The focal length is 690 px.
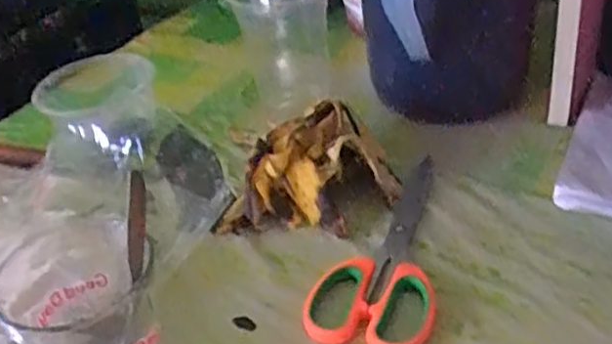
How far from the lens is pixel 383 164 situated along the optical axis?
20.98 inches

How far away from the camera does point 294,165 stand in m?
0.518

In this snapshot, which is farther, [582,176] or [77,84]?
[77,84]

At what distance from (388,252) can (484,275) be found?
6.4 centimetres

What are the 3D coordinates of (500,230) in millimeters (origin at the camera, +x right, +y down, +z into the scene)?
(136, 41, 482)

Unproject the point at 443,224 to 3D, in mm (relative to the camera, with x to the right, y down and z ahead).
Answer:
(98, 37, 487)

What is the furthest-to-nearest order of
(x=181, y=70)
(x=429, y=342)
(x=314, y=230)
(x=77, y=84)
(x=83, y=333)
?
(x=181, y=70), (x=77, y=84), (x=314, y=230), (x=429, y=342), (x=83, y=333)

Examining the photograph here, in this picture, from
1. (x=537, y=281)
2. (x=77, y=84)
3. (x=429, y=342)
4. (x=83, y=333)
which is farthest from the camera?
(x=77, y=84)

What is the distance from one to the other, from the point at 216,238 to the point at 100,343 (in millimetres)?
148

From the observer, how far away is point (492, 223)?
48.9 centimetres

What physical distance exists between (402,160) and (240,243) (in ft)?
0.503

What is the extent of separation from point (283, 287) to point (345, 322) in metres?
0.055

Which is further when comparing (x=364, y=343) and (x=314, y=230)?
(x=314, y=230)

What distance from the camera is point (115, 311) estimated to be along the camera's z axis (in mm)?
357

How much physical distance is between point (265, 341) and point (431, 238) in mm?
136

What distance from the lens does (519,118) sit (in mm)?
586

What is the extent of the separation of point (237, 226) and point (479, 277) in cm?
17.5

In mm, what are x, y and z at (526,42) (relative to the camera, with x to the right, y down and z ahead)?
(185, -109, 578)

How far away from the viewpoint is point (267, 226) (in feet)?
1.646

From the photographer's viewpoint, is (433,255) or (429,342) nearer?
(429,342)

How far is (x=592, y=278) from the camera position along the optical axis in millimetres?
431

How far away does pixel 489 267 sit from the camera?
448 mm

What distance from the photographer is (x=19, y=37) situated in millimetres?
833
